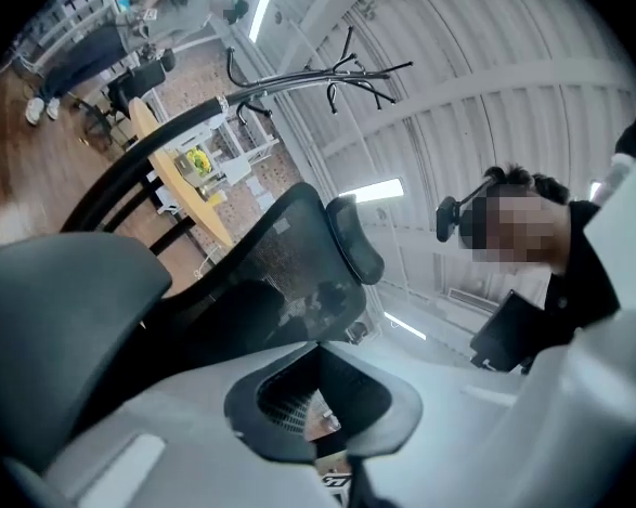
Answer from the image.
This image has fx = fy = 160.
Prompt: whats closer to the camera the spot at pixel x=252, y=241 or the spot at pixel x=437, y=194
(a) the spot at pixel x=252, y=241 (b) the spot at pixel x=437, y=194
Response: (a) the spot at pixel x=252, y=241

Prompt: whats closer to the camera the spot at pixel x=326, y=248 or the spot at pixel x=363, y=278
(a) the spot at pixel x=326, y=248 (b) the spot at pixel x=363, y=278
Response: (a) the spot at pixel x=326, y=248

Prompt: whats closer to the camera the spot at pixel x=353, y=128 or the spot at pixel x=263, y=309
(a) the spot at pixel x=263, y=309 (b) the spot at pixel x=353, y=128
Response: (a) the spot at pixel x=263, y=309

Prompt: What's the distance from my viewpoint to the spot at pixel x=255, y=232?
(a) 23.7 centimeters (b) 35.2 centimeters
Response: (b) 35.2 centimeters

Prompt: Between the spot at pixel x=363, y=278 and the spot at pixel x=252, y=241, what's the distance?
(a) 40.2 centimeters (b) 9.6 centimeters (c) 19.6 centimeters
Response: (a) 40.2 centimeters

